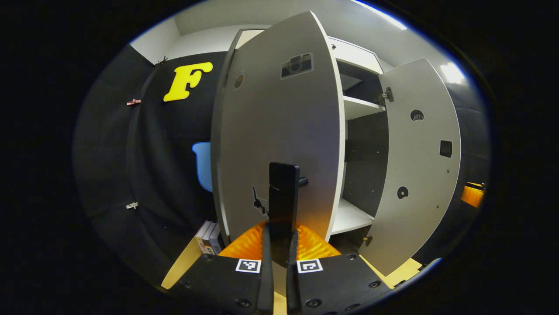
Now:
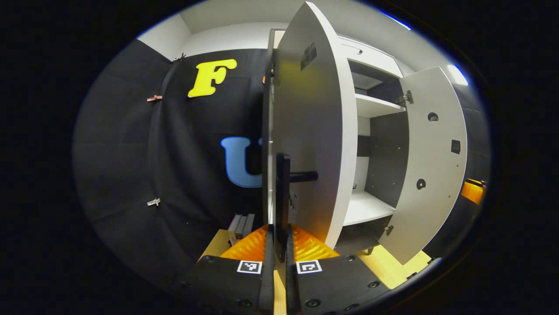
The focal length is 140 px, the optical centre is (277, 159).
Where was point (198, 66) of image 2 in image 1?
[176, 70]
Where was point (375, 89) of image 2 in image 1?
[353, 89]
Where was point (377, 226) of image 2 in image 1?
[356, 236]
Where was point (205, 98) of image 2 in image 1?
[179, 102]
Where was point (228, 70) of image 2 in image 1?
[203, 73]
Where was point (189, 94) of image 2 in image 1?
[165, 98]
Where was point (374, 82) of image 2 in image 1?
[353, 82]
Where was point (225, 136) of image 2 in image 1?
[196, 141]
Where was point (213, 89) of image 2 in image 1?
[187, 93]
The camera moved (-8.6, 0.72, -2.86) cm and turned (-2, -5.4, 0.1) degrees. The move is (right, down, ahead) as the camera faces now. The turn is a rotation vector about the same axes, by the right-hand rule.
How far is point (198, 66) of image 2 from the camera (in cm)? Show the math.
In image 1: (176, 70)
Lens distortion: too large to triangulate
Depth by eye ≈ 59.3 cm
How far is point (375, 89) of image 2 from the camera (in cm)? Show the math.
In image 1: (353, 89)
Lens distortion: too large to triangulate
Depth by eye ≈ 48.4 cm
